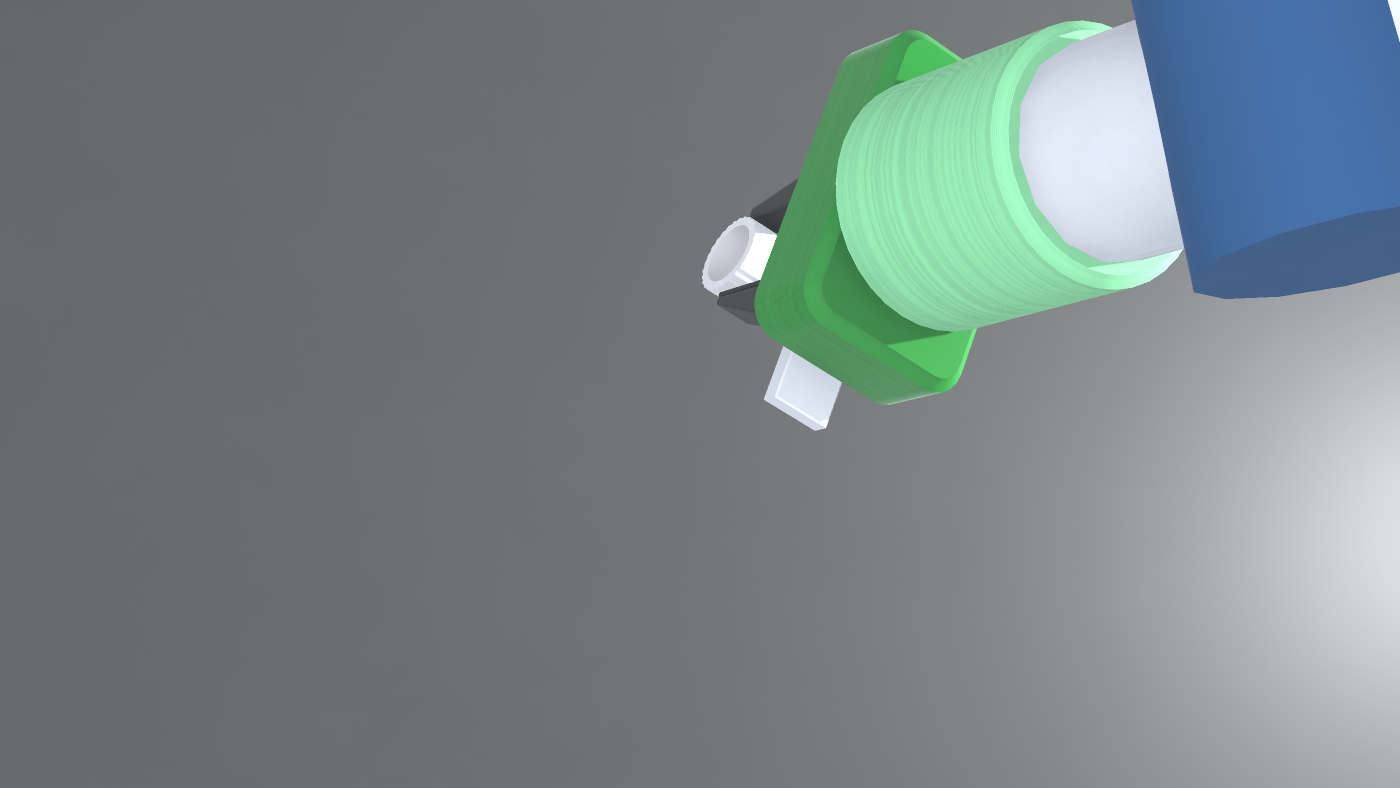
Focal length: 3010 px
Prompt: What's the range from the camera to pixel (716, 502)? I need it in centimeters. Answer in a sentence.
Response: In this image, the depth of pixel (716, 502) is roughly 119 cm.

Prompt: What depth does the camera see pixel (1250, 62) at? I need it in centimeters. Answer in a sentence.
Response: The z-distance from the camera to pixel (1250, 62) is 64 cm.

Prompt: What's the camera depth reading for pixel (605, 2)? I need it in centimeters. Answer in a sentence.
Response: Seen from the camera, pixel (605, 2) lies at a depth of 123 cm.

